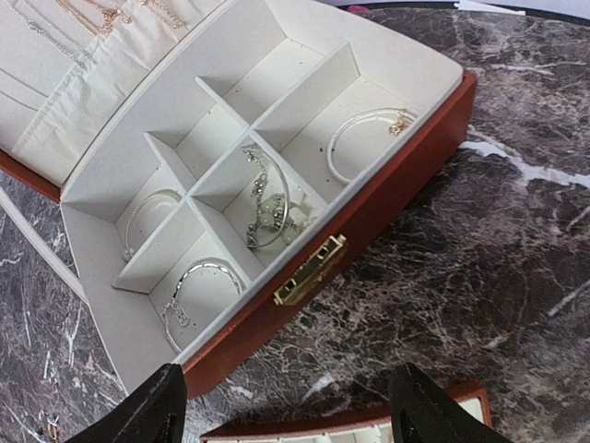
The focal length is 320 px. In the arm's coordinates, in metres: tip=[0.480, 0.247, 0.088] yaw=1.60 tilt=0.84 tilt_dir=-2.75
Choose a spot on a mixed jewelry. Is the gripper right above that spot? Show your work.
Mixed jewelry: pixel (209, 263)
Going straight down, the gripper lands at: (338, 358)
Gap right in the image ≈ -0.079 m
Gap up in the image ≈ 0.057 m
Image right, in the arm's axes = (cos(yaw), sin(yaw)) = (cos(1.60), sin(1.60)) = (-0.029, 1.000)
Image up, in the arm's axes = (-sin(yaw), cos(yaw)) = (-1.000, -0.029)
Move = gap right × image right + gap up × image up = -0.079 × (-0.029, 1.000) + 0.057 × (-1.000, -0.029) = (-0.055, -0.081) m
Goal = tip + move = (0.480, 0.247) + (-0.055, -0.081) = (0.425, 0.166) m
Length of the move = √((-0.055)² + (-0.081)²) = 0.098 m
Lined up (within 0.02 m)? 0.098 ≥ 0.02, so no
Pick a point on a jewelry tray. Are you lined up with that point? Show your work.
Jewelry tray: pixel (271, 74)
Going straight down, the gripper lands at: (338, 358)
Gap right in the image ≈ -0.039 m
Gap up in the image ≈ 0.202 m
Image right, in the arm's axes = (cos(yaw), sin(yaw)) = (cos(1.60), sin(1.60)) = (-0.029, 1.000)
Image up, in the arm's axes = (-sin(yaw), cos(yaw)) = (-1.000, -0.029)
Move = gap right × image right + gap up × image up = -0.039 × (-0.029, 1.000) + 0.202 × (-1.000, -0.029) = (-0.201, -0.045) m
Goal = tip + move = (0.480, 0.247) + (-0.201, -0.045) = (0.279, 0.202) m
Length of the move = √((-0.201)² + (-0.045)²) = 0.206 m
Lined up (within 0.02 m)? 0.206 ≥ 0.02, so no
